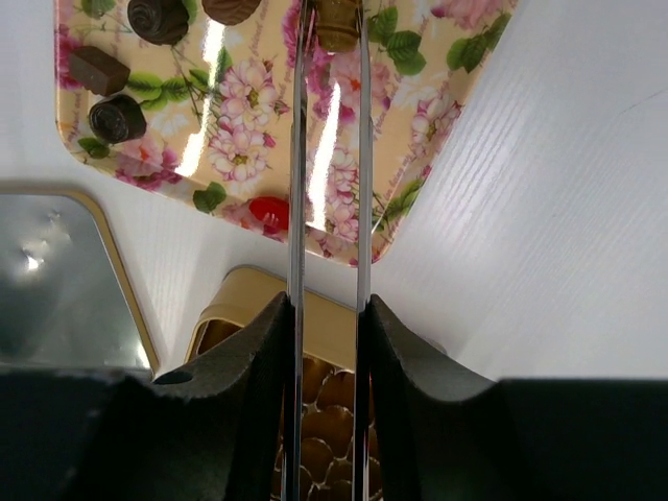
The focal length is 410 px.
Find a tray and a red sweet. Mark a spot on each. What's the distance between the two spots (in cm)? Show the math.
Tray: at (214, 93), depth ≈ 23.1 cm
Red sweet: at (269, 209), depth ≈ 25.1 cm
Difference in the image plane ≈ 7.0 cm
Depth difference = 25.1 − 23.1 = 2.0 cm
Distance = √(difference in the image plane² + depth difference²) = √(7.0² + 2.0²) = 7.3 cm
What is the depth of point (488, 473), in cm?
3.7
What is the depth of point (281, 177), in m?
0.252
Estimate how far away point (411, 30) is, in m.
0.203
